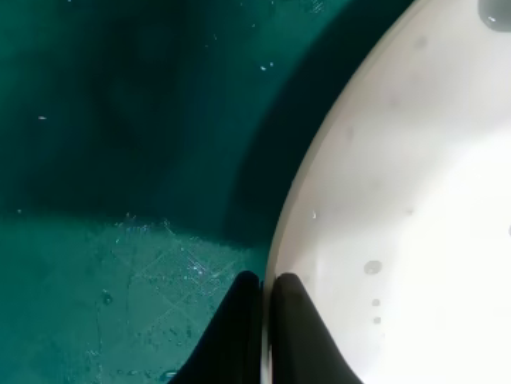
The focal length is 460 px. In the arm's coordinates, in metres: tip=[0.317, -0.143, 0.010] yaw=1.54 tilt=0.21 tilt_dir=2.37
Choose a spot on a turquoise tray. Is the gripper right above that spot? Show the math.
Turquoise tray: pixel (24, 89)
Going straight down, the gripper lands at: (253, 255)
Error right in the picture: about -0.046 m
Error up in the picture: about 0.042 m
Picture right, in the arm's axes = (cos(yaw), sin(yaw)) = (cos(1.54), sin(1.54)) = (0.031, 1.000)
Picture up, in the arm's axes = (-sin(yaw), cos(yaw)) = (-1.000, 0.031)
Move = error right * picture right + error up * picture up = -0.046 * (0.031, 1.000) + 0.042 * (-1.000, 0.031) = (-0.043, -0.045) m
Goal = tip + move = (0.317, -0.143) + (-0.043, -0.045) = (0.274, -0.188) m
Length of the move = sqrt((-0.043)^2 + (-0.045)^2) = 0.062 m
Lined up (within 0.02 m)? 0.062 >= 0.02, so no
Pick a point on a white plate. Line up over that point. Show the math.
White plate: pixel (491, 189)
Going straight down, the gripper lands at: (253, 255)
Error right in the picture: about 0.055 m
Error up in the picture: about 0.018 m
Picture right, in the arm's axes = (cos(yaw), sin(yaw)) = (cos(1.54), sin(1.54)) = (0.031, 1.000)
Picture up, in the arm's axes = (-sin(yaw), cos(yaw)) = (-1.000, 0.031)
Move = error right * picture right + error up * picture up = 0.055 * (0.031, 1.000) + 0.018 * (-1.000, 0.031) = (-0.016, 0.056) m
Goal = tip + move = (0.317, -0.143) + (-0.016, 0.056) = (0.301, -0.087) m
Length of the move = sqrt((-0.016)^2 + 0.056^2) = 0.058 m
Lined up to begin with (within 0.02 m)? 0.058 >= 0.02, so no
